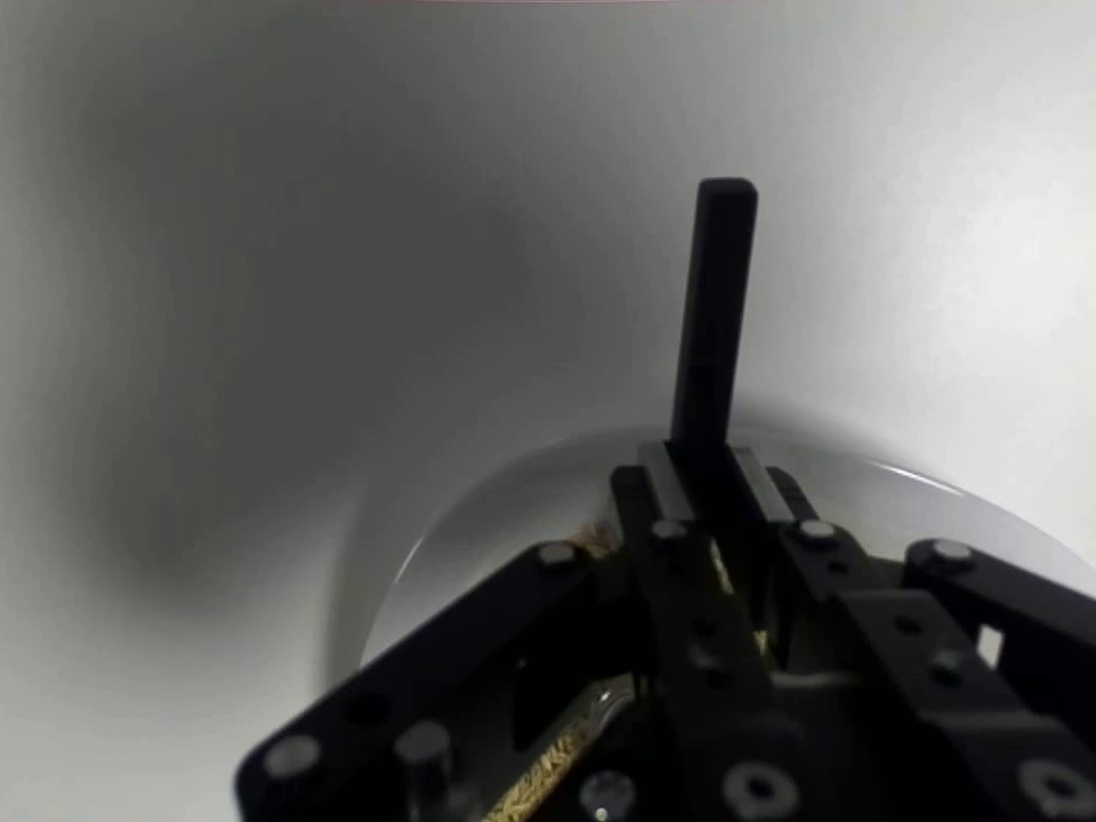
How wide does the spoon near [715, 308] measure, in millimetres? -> 11 millimetres
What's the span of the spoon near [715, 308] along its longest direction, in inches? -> 2.2 inches
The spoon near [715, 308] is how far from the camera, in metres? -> 0.156 metres
